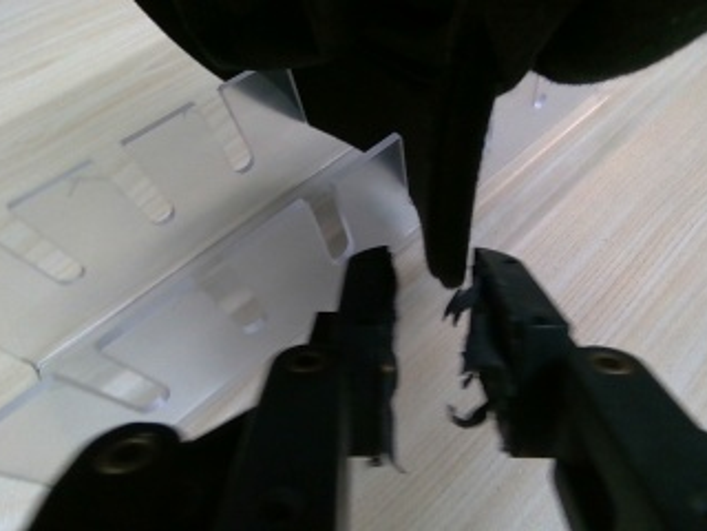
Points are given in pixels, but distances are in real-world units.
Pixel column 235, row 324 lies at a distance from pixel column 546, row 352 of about 10.9 centimetres.
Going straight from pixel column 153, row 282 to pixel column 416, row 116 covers 13.3 centimetres.
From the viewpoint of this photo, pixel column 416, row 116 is 14.8 centimetres away.
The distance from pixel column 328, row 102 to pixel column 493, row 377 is 13.6 centimetres.
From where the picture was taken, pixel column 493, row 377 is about 8.5 centimetres away.
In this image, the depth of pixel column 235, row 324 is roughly 15.9 centimetres.
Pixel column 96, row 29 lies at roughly 33.6 centimetres from the camera.
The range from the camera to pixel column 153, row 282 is 21.1 centimetres.
